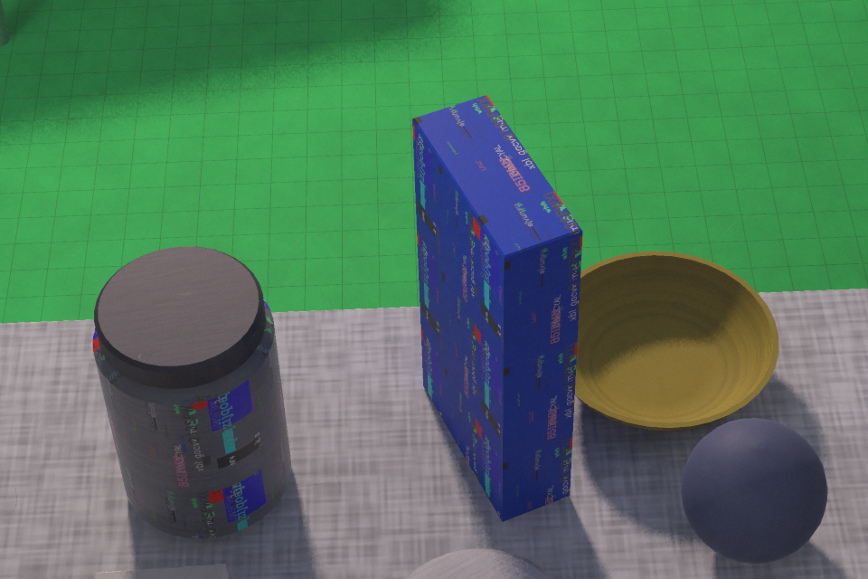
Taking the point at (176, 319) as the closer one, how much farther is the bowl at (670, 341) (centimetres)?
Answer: 14.6 centimeters.
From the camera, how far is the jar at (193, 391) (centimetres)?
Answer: 85.0 centimeters.
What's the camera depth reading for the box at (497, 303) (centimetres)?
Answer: 82.5 centimeters.
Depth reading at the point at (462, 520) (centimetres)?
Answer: 93.5 centimeters.
